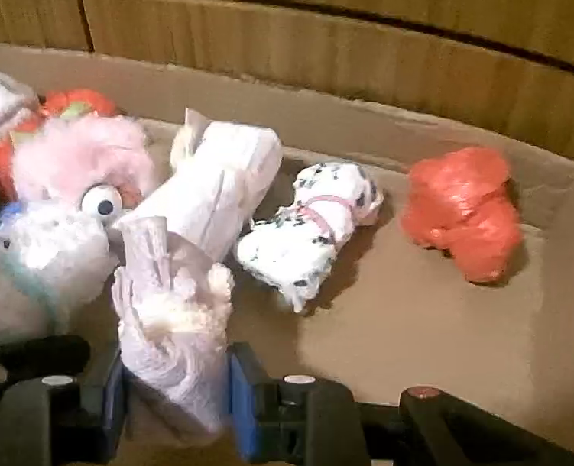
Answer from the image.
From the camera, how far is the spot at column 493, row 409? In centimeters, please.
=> Roughly 19.1 cm.
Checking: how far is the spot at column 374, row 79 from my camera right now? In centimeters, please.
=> Depth: 23.3 cm.
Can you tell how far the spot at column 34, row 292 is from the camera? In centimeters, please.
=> That's 16.6 cm.
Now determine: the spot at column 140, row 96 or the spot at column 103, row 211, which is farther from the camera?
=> I'd go with the spot at column 140, row 96.
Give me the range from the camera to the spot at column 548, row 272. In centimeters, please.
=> It's 22.1 cm away.
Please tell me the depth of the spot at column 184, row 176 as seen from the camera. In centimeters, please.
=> It's about 20.8 cm away.
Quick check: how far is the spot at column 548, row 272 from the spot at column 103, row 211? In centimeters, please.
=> I get 17.9 cm.
